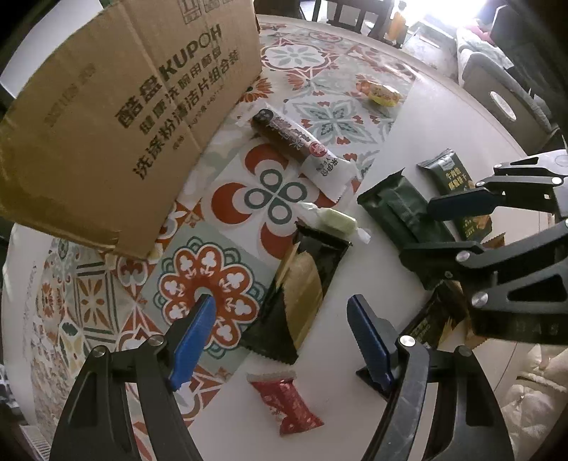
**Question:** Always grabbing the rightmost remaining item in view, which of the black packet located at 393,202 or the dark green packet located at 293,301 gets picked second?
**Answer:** the dark green packet

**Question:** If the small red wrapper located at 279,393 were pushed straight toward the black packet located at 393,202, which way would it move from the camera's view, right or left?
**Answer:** right

